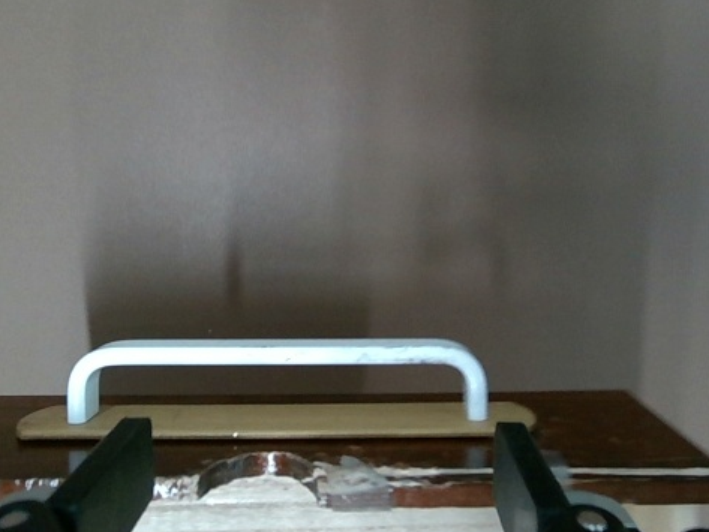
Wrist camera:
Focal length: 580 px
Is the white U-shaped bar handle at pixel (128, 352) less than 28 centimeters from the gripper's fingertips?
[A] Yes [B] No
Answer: [A] Yes
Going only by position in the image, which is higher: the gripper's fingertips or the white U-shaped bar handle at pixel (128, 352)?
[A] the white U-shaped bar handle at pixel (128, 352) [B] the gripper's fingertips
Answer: [A] the white U-shaped bar handle at pixel (128, 352)
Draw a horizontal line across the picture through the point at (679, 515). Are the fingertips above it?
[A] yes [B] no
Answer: [A] yes
